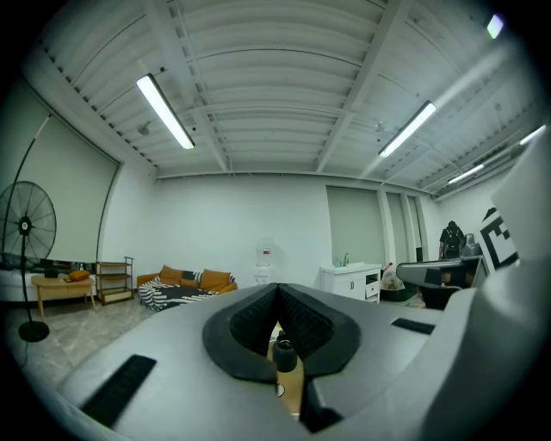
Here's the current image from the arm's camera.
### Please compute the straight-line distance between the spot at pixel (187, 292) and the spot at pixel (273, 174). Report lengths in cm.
270.7 centimeters

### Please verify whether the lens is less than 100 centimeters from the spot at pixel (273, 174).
No

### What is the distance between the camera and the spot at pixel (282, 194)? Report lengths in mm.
2581 millimeters

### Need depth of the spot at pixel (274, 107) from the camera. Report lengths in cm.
136.6 centimeters

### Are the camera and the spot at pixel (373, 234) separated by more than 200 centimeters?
Yes

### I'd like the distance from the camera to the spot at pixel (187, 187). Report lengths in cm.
250.0 centimeters

